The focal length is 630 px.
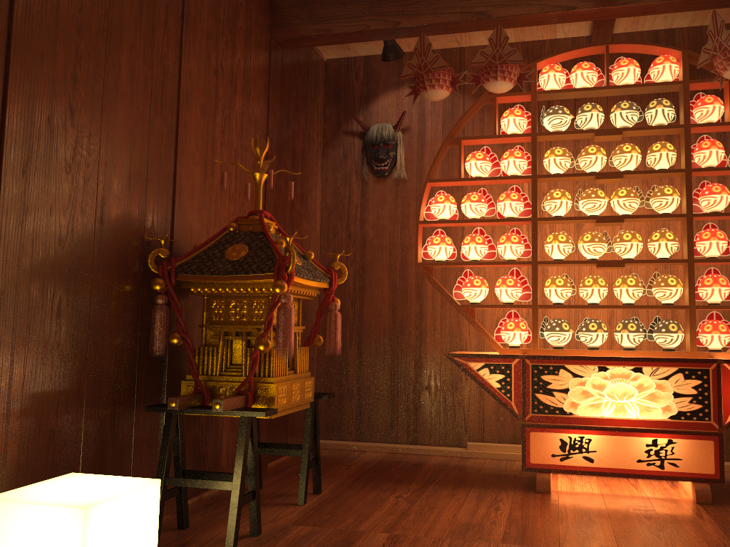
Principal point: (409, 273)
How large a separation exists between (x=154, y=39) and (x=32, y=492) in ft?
5.50

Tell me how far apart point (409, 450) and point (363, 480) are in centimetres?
71

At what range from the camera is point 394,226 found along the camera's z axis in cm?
400

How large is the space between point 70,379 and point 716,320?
2718mm

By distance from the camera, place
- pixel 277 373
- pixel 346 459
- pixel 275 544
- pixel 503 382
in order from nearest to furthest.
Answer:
1. pixel 275 544
2. pixel 277 373
3. pixel 503 382
4. pixel 346 459

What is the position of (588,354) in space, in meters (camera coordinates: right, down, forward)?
(0.87, 0.39, 3.07)

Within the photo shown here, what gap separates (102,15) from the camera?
213 centimetres

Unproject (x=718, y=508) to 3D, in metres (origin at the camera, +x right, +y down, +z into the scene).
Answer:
(1.30, 0.99, 2.65)

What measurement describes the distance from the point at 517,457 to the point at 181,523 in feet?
6.38

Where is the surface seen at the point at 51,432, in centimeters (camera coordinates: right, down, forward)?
(-108, 48, 190)

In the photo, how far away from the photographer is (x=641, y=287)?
3.06 metres

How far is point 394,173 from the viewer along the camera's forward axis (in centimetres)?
400

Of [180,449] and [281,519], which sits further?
[281,519]

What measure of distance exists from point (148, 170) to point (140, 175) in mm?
53

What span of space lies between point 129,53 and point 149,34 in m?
0.16

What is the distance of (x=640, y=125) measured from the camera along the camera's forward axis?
3717mm

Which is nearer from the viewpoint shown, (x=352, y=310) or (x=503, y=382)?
(x=503, y=382)

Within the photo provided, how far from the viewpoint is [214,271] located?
232 centimetres

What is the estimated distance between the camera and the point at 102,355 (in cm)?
212

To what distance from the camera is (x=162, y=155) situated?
246 cm

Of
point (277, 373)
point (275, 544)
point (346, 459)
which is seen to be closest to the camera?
point (275, 544)

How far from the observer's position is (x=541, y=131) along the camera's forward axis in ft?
12.6

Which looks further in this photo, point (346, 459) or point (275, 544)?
point (346, 459)
